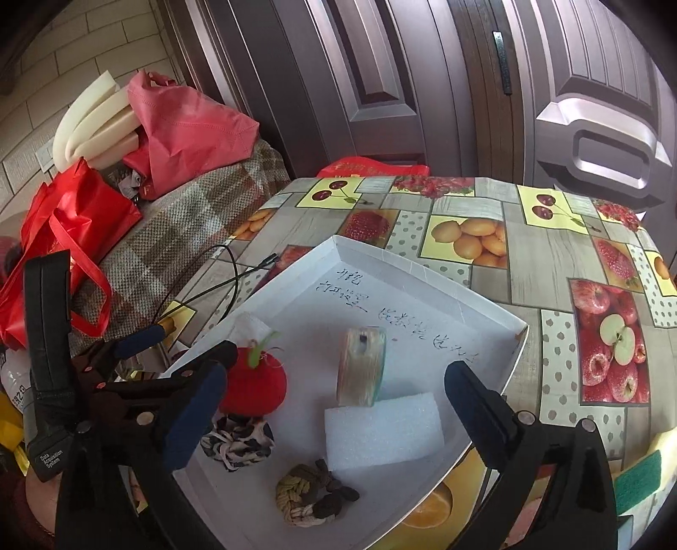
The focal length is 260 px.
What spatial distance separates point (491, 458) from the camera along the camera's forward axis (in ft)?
0.20

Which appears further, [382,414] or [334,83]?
[334,83]

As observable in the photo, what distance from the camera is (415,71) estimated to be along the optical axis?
475 millimetres

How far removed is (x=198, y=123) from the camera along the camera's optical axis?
1.411ft

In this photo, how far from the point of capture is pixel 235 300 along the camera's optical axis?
357 mm

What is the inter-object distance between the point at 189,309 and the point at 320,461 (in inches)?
12.30

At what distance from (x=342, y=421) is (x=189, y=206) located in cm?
51.6

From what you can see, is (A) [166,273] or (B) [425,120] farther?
(B) [425,120]

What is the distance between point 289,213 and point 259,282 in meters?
0.17

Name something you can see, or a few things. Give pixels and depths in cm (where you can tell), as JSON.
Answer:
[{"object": "braided brown-and-yellow hair tie", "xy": [311, 491]}, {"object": "red plush apple", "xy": [256, 387], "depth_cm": 19.0}, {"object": "leopard-print scrunchie", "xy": [237, 440], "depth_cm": 17.8}, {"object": "white foam block", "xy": [383, 430], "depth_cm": 17.2}, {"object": "green sponge", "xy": [639, 478]}, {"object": "shallow white box", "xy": [417, 310], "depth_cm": 26.1}]

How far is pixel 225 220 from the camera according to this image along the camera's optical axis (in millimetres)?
549

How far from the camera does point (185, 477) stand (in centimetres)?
18.1

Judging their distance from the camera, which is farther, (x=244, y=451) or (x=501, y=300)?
(x=501, y=300)

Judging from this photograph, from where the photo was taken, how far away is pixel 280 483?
154 mm

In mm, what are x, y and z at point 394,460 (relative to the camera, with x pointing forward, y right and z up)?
(156, 43, -127)

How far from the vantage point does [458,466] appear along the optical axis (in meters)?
0.15

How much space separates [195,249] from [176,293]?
0.353ft

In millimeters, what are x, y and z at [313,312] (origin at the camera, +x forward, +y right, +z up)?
(297, -25, -29)
